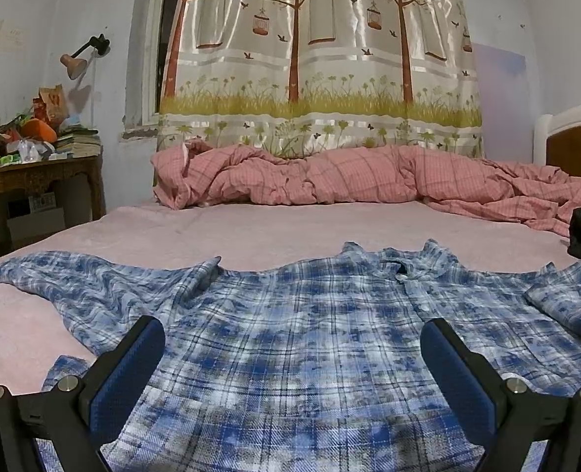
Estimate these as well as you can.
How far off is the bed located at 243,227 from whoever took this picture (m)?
0.734 meters
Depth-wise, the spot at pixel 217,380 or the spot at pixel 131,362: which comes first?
the spot at pixel 131,362
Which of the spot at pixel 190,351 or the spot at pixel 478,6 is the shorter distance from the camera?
the spot at pixel 190,351
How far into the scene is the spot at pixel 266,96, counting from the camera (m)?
1.277 meters
